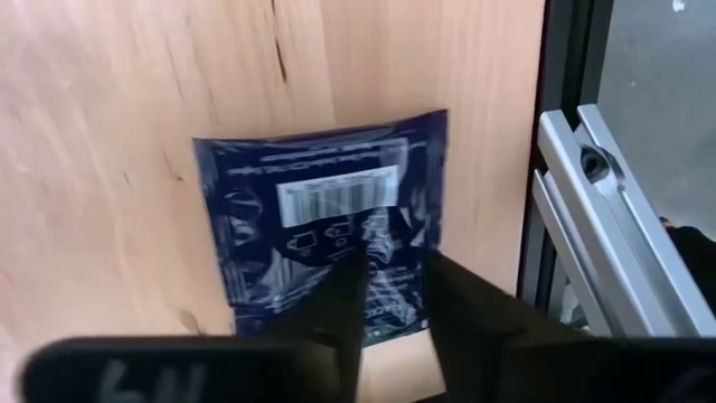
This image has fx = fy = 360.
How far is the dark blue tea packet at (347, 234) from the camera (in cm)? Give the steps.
Physical size ≈ 5.6 cm
Endpoints: (217, 250), (438, 224)
Apparent size = sqrt((438 - 217)^2 + (250 - 224)^2) = 223 px
Depth = focal length * physical size / apparent size = 360 * 5.6 / 223 = 9.0 cm
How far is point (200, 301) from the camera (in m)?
0.094
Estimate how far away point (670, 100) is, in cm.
10.4
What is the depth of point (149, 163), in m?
0.077
